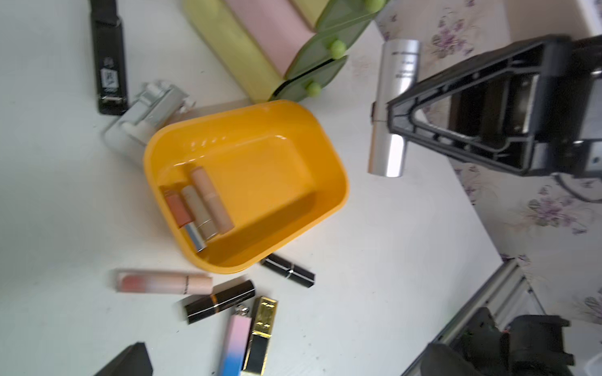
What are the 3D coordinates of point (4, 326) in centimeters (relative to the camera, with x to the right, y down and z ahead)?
(-24.9, 10.9, 21.6)

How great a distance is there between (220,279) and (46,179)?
0.201m

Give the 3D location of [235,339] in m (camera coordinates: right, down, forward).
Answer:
(-0.070, 0.153, 0.281)

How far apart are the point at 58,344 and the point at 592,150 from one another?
1.320ft

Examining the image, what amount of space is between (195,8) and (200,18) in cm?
1.3

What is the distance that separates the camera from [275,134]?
1.416ft

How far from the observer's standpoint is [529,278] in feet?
2.182

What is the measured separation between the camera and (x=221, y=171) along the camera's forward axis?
0.366 m

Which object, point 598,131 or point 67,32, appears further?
point 67,32

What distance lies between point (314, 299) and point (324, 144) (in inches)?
8.17

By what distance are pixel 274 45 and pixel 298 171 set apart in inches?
6.55

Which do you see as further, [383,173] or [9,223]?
[9,223]

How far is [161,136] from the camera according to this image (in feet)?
0.914

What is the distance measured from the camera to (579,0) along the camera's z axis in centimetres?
15.0

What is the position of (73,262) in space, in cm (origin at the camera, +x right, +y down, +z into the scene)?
(-22.1, 6.8, 25.5)

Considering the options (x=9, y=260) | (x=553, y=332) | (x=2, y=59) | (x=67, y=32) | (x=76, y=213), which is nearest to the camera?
(x=9, y=260)

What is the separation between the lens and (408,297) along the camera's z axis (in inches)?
17.91

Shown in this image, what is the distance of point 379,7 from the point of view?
35.4cm

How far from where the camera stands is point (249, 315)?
0.313 meters

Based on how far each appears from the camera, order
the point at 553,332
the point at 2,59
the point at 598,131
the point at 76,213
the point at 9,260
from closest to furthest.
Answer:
1. the point at 598,131
2. the point at 9,260
3. the point at 76,213
4. the point at 2,59
5. the point at 553,332

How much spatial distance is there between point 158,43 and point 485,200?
77.9 centimetres

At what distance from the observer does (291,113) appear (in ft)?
1.320
